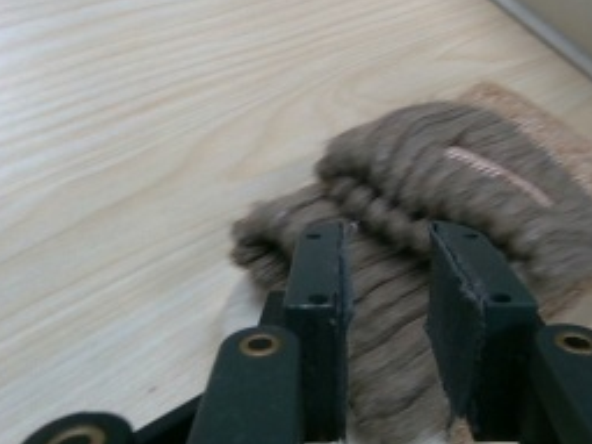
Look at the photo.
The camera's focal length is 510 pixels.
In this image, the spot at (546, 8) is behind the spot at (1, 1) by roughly seventy-three millimetres.
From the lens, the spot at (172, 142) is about two hundred twenty millimetres away.
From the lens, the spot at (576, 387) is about fifty-seven millimetres away.
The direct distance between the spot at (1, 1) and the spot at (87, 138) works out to ninety-two millimetres.
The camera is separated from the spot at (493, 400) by seventy-three millimetres.
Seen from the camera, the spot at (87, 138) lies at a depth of two hundred thirteen millimetres.
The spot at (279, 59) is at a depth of two hundred sixty-four millimetres.
